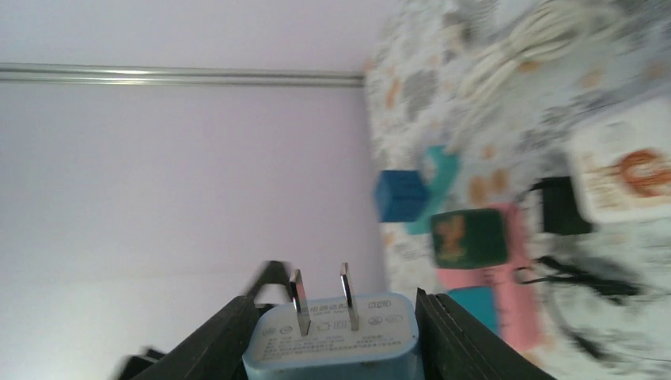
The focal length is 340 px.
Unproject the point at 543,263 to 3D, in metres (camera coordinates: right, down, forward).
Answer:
(0.189, 0.064, 0.309)

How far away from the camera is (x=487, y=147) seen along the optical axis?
405 millimetres

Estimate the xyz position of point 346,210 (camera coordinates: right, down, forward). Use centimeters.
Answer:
(2.2, 4.0, 79.6)

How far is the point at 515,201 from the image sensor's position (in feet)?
1.200

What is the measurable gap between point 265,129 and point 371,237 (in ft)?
1.164

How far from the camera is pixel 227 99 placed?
31.18 inches

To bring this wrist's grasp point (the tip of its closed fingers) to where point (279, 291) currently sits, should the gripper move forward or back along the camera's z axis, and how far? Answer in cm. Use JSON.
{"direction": "forward", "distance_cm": 16.2}

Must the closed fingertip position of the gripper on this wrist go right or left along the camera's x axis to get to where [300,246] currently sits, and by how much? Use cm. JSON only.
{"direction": "left", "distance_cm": 8.4}

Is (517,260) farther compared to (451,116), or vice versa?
(451,116)

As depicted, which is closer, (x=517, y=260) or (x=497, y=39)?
(x=517, y=260)

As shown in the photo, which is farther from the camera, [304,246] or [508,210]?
[304,246]

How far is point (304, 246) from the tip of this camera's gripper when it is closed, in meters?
0.675

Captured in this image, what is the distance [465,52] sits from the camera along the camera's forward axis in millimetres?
435

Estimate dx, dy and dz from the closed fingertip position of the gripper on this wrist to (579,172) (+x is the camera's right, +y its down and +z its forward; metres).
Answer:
(0.139, -0.046, 0.100)

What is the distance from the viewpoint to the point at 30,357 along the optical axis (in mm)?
616

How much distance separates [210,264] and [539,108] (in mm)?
645

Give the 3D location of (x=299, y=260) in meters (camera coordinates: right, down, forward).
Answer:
(-0.083, 0.150, 0.753)

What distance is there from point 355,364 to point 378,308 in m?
0.018

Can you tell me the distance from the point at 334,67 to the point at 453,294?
64.4 cm

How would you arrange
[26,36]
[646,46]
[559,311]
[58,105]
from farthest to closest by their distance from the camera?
[58,105], [26,36], [559,311], [646,46]

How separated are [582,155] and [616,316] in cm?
16.2

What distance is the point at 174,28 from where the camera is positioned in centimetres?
62.8

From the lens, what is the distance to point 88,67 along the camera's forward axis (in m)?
0.718

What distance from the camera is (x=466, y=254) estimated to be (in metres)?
0.317

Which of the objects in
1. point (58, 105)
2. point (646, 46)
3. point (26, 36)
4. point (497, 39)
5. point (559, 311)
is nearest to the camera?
point (646, 46)

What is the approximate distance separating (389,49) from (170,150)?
1.676 ft

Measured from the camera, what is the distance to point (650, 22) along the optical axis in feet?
0.769
